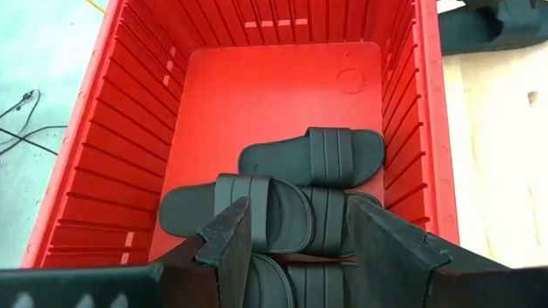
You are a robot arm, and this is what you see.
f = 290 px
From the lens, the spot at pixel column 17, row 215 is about 1.543 meters away.
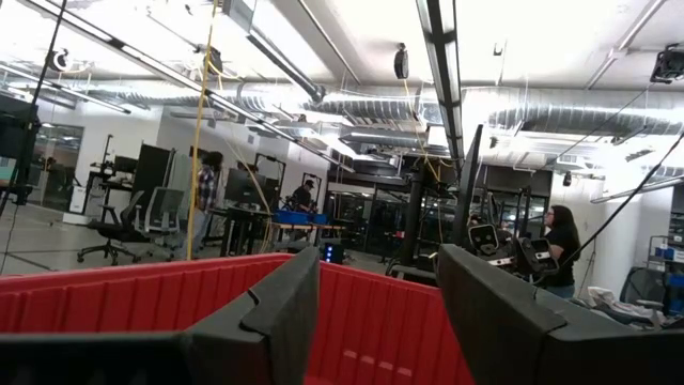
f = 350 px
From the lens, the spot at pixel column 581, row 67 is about 3.255 meters away.
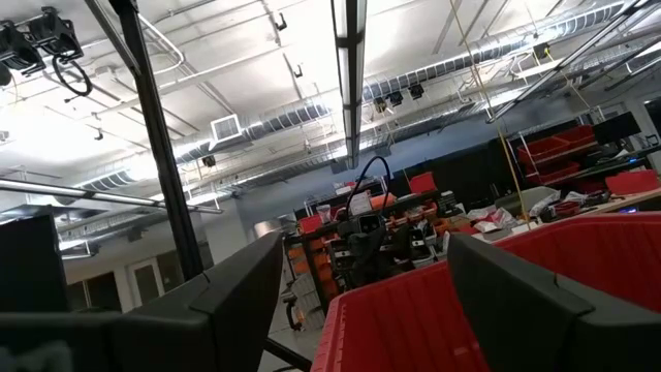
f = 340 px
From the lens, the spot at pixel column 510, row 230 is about 2.252 meters away.
